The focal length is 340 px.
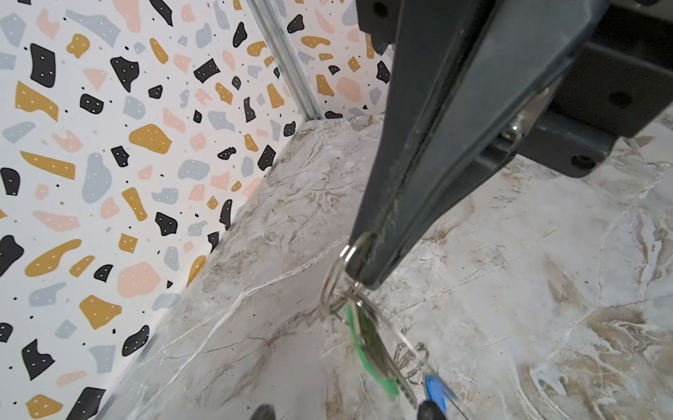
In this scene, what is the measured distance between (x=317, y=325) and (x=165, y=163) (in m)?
0.359

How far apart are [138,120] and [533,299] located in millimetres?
579

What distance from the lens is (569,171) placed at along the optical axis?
12.6cm

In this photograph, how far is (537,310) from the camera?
0.335m

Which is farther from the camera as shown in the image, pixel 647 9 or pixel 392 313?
pixel 392 313

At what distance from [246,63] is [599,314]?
677mm

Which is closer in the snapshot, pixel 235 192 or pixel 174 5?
pixel 174 5

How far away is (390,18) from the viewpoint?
0.413 feet

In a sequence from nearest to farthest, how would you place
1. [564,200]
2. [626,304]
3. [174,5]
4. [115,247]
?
[626,304] < [564,200] < [115,247] < [174,5]

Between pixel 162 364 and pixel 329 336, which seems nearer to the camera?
pixel 329 336

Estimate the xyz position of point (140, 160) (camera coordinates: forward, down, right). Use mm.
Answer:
(539, -70, -302)

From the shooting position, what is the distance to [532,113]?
105 mm

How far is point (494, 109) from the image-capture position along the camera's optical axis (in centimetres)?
8.1

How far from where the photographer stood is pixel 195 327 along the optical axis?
504mm

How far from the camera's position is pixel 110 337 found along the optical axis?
509mm

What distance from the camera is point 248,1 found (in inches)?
27.38

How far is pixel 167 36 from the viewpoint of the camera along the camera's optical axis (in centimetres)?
56.8

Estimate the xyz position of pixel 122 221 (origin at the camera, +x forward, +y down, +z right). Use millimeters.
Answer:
(519, 17, -320)

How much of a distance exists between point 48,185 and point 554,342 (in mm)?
605

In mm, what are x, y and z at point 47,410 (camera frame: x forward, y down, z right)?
(447, 249, -382)

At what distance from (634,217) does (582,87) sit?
1.162ft

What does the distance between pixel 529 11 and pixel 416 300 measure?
34.9 cm

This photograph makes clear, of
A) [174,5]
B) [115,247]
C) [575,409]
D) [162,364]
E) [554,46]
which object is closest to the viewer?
[554,46]
